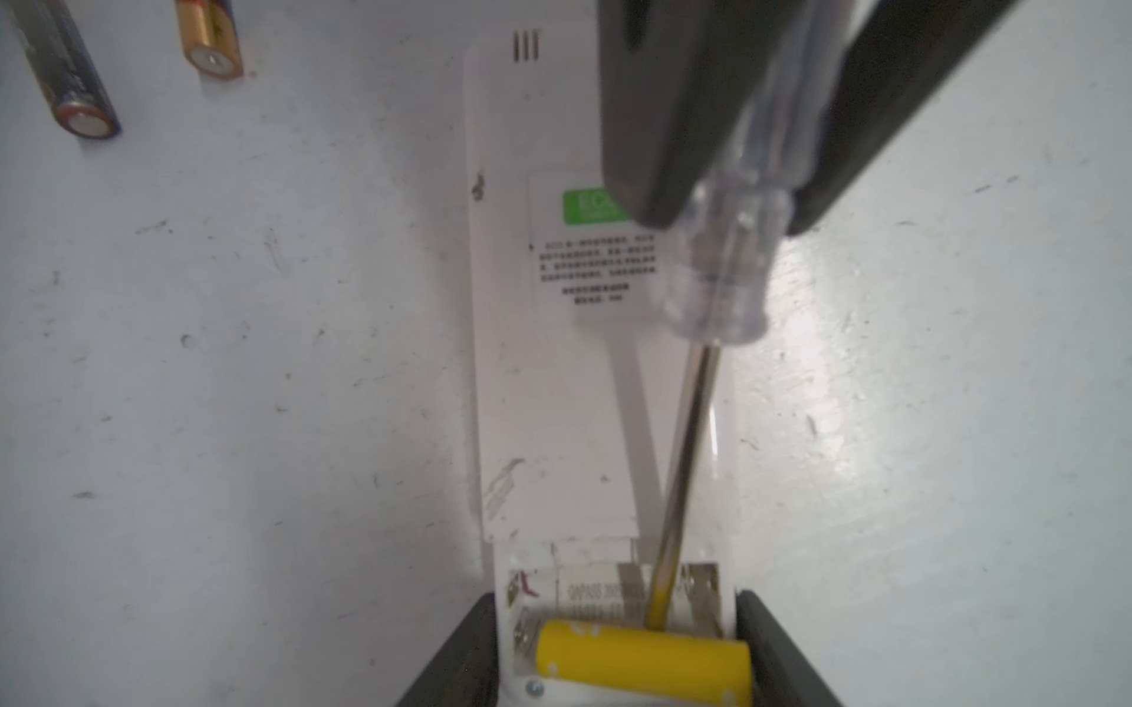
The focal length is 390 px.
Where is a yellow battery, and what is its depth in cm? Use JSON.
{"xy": [693, 668], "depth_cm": 7.6}
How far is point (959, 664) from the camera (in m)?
0.09
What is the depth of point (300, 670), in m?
0.10
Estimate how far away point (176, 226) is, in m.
0.10
